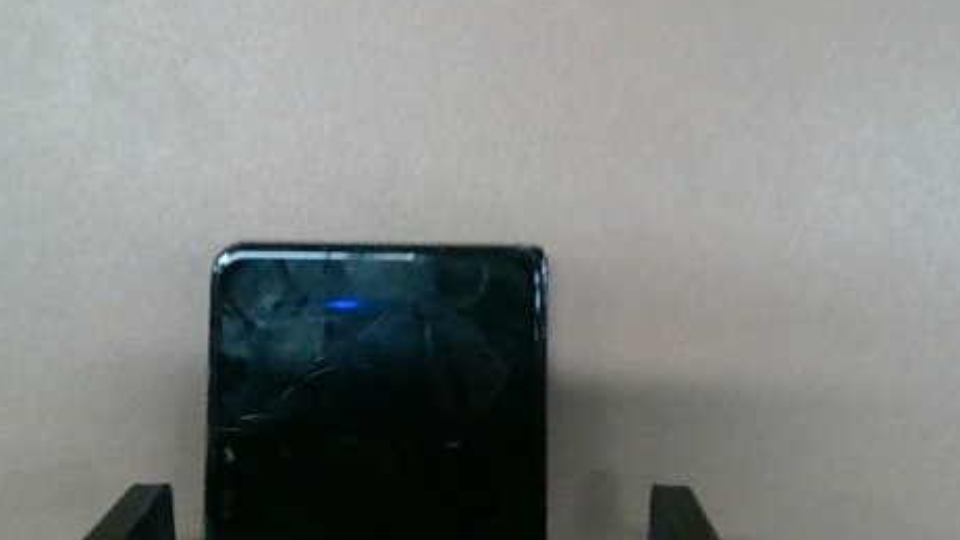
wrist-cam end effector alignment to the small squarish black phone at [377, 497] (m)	left by 0.006; up by 0.005
